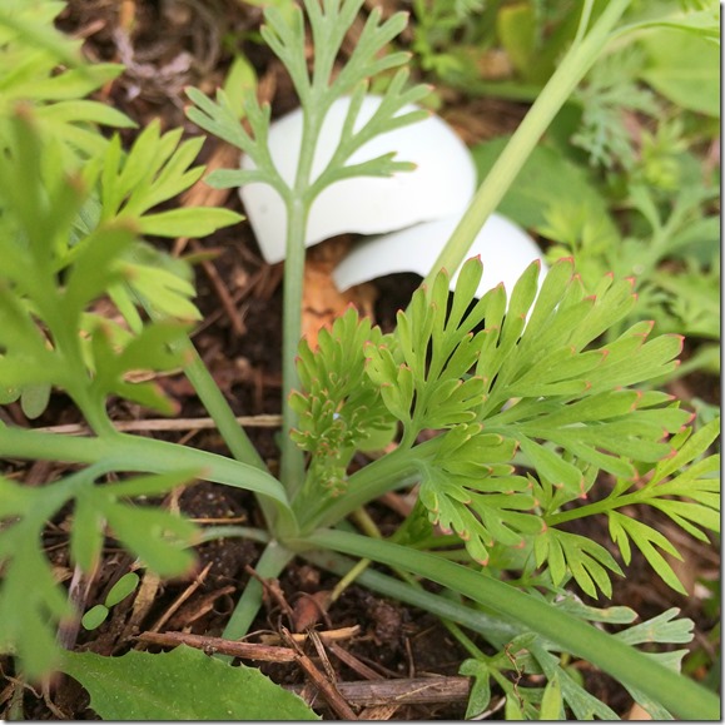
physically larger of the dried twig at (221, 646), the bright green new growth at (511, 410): the bright green new growth
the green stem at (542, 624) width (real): 0.4 centimeters
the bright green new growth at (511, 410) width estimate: 4.5 centimeters
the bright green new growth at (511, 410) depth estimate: 18.7 centimeters
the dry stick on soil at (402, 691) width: 0.4 centimeters
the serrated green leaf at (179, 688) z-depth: 18.7 centimeters
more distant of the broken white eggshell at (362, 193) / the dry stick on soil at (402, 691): the broken white eggshell
